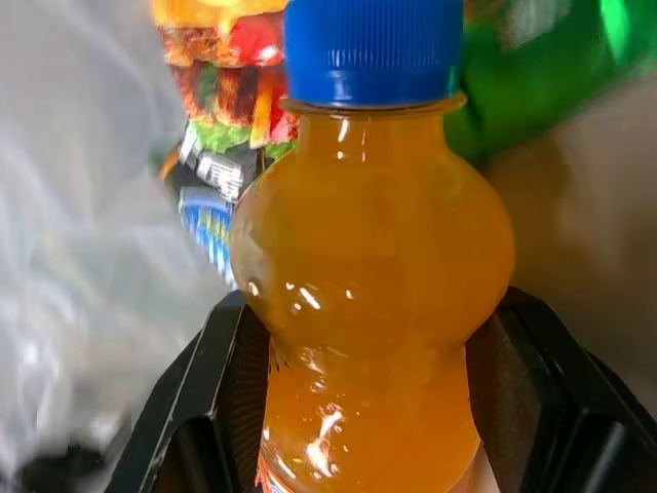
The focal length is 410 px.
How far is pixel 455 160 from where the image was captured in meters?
0.070

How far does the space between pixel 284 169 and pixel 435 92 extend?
0.093 ft

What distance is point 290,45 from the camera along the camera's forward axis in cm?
6.5

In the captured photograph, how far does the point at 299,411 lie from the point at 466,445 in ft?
0.124

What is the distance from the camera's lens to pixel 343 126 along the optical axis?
0.215 feet

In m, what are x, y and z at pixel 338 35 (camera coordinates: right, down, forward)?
(0.002, -0.031, 0.060)

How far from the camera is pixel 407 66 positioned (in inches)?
2.39

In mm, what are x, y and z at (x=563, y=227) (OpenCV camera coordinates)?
(50, -4, 83)

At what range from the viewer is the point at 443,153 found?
6.9 cm

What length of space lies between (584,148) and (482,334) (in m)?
0.041

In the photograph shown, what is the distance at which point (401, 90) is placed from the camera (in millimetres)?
62

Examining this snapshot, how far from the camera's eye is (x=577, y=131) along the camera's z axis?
3.08 inches

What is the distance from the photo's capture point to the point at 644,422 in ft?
0.197

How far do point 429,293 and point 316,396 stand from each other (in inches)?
1.31

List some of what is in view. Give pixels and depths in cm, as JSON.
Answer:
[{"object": "bottle", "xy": [371, 298], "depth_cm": 6.6}]

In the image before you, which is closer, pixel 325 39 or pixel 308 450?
pixel 325 39

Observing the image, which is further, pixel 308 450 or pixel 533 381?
pixel 308 450
